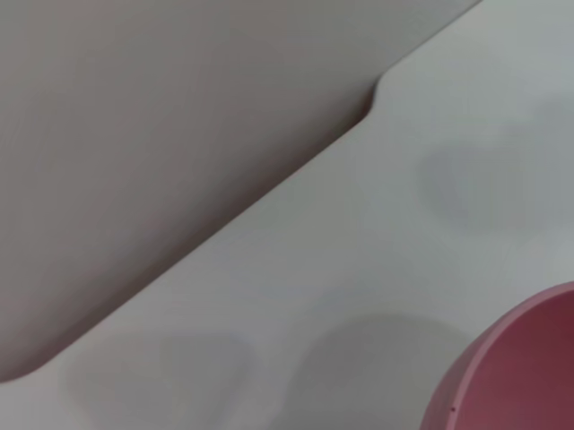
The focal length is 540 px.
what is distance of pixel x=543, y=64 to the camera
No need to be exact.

About 49 centimetres.

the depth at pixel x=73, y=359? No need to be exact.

33 centimetres or so.

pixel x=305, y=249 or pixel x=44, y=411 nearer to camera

pixel x=44, y=411

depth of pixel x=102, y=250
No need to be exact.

Maybe 34 centimetres.

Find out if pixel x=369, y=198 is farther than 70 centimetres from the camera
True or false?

false

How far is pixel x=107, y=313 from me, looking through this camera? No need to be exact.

Approximately 38 centimetres.

